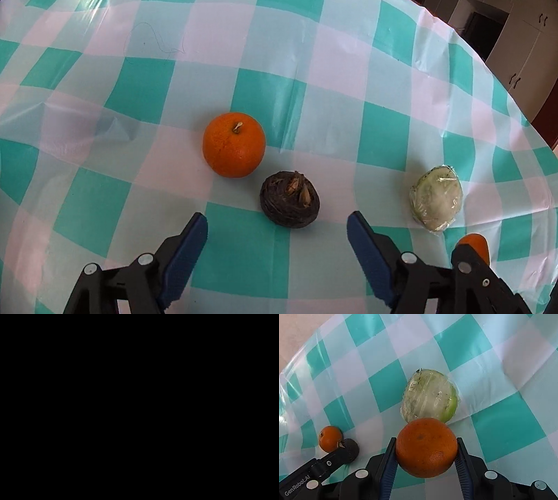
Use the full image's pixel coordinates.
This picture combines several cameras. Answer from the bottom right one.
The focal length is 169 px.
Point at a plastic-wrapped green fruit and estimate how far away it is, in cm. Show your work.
Pixel: (429, 396)
Edges: (403, 393), (458, 402)
Apparent span = sqrt((458 - 403)^2 + (402 - 393)^2) = 56 px
Real span: about 5.6 cm
Distance = focal length * real span / apparent span = 169 * 5.6 / 56 = 16.9 cm
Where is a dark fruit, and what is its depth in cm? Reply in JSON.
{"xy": [350, 448], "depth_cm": 20.4}
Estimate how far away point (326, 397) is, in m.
0.261
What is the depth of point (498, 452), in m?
0.127
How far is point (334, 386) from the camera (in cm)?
25.4
